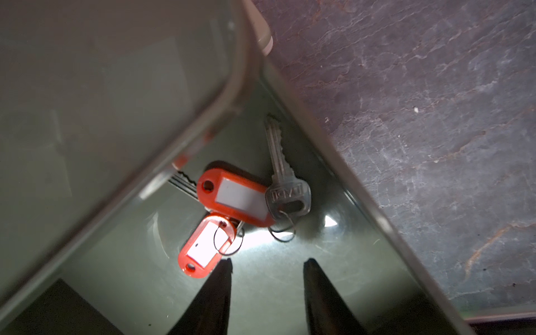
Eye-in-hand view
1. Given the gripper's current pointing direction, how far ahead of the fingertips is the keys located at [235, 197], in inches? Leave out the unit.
1
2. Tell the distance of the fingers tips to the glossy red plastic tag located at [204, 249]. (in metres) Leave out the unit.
0.04
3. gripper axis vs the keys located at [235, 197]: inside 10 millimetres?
nope
